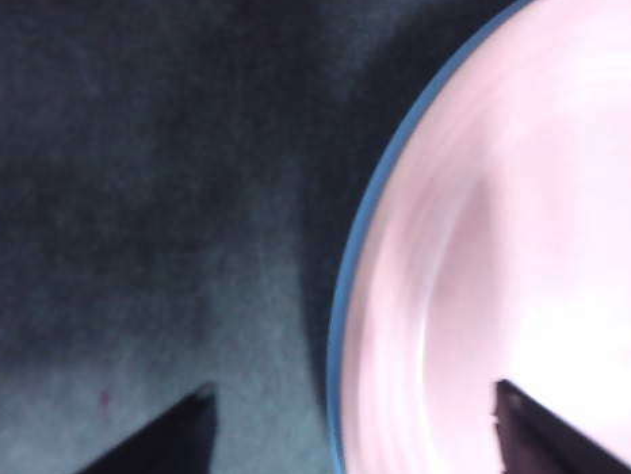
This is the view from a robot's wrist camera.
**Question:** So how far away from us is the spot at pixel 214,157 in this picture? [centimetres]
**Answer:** I'd say 14.4 cm.

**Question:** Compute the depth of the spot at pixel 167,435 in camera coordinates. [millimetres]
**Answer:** 101 mm, roughly.

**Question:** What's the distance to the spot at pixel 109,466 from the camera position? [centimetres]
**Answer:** Close to 9.1 cm.

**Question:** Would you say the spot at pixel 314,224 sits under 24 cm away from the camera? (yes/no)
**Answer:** Yes.

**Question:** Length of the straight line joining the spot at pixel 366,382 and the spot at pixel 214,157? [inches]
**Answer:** Roughly 2.4 in in a straight line.

